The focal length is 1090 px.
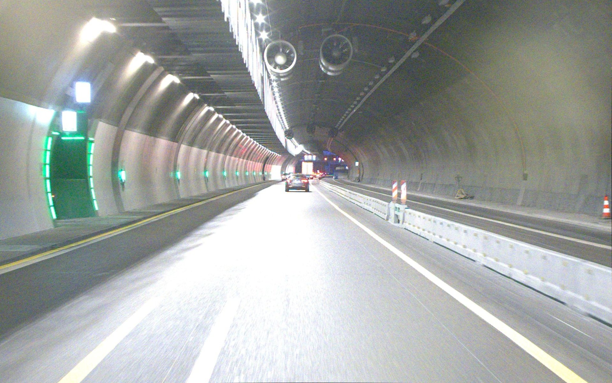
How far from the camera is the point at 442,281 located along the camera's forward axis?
49.4 feet

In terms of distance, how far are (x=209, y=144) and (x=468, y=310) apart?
5956 centimetres

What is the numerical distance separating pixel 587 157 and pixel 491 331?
30.9 meters

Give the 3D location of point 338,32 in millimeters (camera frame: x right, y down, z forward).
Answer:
(1679, -7397, 52509)

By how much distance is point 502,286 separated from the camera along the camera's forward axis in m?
14.5

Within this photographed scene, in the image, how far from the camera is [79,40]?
2546 centimetres

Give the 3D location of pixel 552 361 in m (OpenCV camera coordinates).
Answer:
(2.02, 1.40, 8.85)

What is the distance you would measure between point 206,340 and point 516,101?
40.5 m

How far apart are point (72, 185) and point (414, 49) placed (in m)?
24.3

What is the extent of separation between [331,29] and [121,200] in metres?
17.2

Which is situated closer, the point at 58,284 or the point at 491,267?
the point at 58,284

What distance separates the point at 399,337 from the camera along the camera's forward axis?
10.1m

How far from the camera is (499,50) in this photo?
43088mm

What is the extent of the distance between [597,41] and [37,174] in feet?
55.0

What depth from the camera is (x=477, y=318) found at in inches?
447

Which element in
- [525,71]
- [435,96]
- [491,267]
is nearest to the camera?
[491,267]

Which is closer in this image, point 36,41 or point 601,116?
point 36,41

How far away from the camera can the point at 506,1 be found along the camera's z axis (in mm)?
35430

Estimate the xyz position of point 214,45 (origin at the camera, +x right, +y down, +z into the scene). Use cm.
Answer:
(-268, -422, 3269)

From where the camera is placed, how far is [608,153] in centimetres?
3737

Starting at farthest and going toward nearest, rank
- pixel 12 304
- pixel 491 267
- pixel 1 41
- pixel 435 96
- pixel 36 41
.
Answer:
1. pixel 435 96
2. pixel 36 41
3. pixel 1 41
4. pixel 491 267
5. pixel 12 304

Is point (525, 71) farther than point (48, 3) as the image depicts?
Yes

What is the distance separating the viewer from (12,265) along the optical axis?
16997 mm
